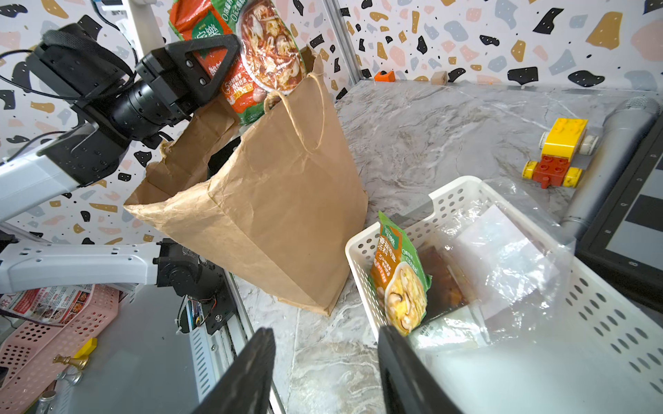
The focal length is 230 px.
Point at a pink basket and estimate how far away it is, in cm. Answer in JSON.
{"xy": [70, 337], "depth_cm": 61.0}
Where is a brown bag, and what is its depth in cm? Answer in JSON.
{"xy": [272, 217], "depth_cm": 26.3}
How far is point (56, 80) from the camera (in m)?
0.26
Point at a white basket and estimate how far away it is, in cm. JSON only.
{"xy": [583, 365], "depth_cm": 23.2}
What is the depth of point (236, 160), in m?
0.23
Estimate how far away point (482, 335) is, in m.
0.25
